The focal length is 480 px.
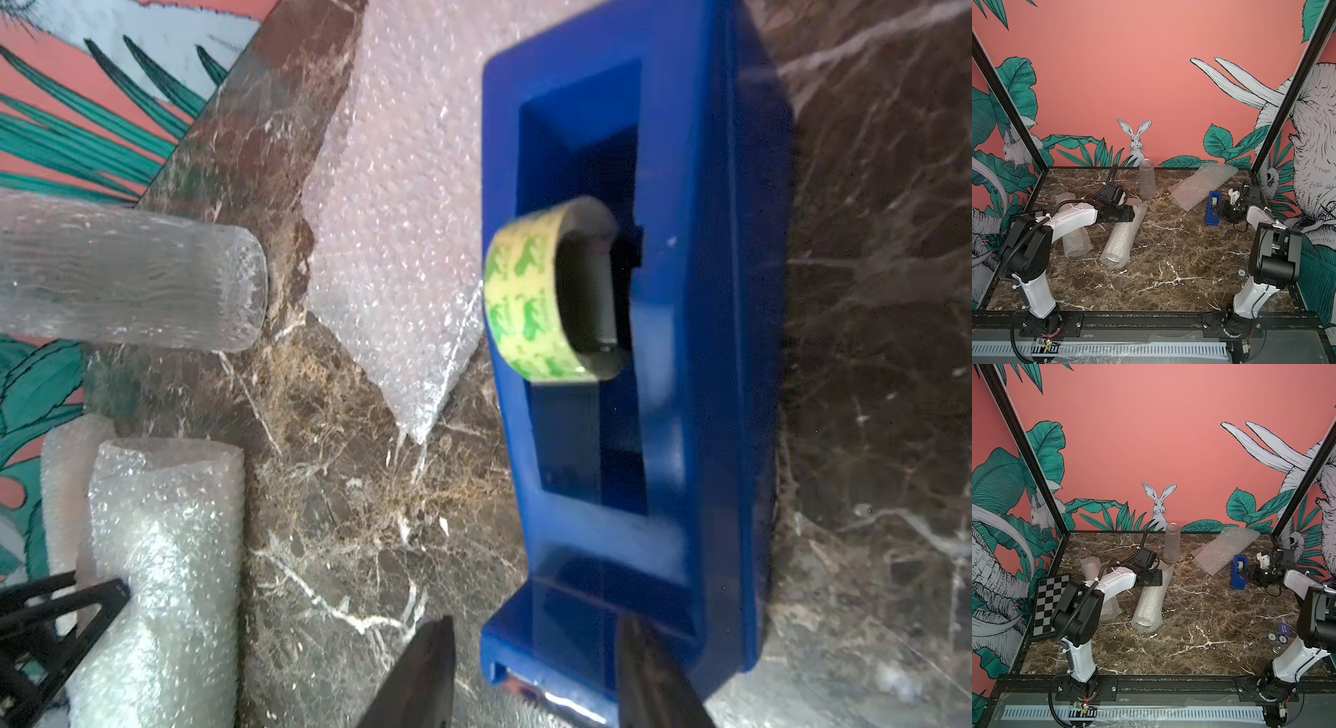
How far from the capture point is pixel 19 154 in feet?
1.738

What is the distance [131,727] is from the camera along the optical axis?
1.052 ft

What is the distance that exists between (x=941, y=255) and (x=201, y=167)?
494mm

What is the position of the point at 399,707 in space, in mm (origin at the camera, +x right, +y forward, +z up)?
(-12, 70, -47)

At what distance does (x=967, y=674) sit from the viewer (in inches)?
3.98

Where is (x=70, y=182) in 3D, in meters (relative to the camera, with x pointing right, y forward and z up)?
(-0.461, 0.579, 0.188)

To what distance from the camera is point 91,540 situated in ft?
1.081

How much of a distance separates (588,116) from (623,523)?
89 mm

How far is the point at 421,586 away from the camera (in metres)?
0.234

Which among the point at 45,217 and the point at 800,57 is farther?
the point at 45,217

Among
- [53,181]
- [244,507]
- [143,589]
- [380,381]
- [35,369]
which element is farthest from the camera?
[35,369]

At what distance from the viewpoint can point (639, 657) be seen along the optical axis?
77 mm

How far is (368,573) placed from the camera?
0.264 metres

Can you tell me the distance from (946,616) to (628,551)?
79 mm

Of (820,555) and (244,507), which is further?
(244,507)

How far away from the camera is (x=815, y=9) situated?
0.126m

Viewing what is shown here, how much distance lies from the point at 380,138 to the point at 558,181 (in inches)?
6.29

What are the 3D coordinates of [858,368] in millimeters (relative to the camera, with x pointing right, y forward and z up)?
(99, 117, -1)

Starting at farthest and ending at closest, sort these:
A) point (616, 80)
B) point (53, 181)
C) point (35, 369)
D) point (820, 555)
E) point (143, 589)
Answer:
point (35, 369) → point (53, 181) → point (143, 589) → point (820, 555) → point (616, 80)

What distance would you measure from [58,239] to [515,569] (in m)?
0.288

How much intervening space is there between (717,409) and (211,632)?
381 millimetres

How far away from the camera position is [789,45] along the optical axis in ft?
0.426

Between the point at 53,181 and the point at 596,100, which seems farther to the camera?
the point at 53,181
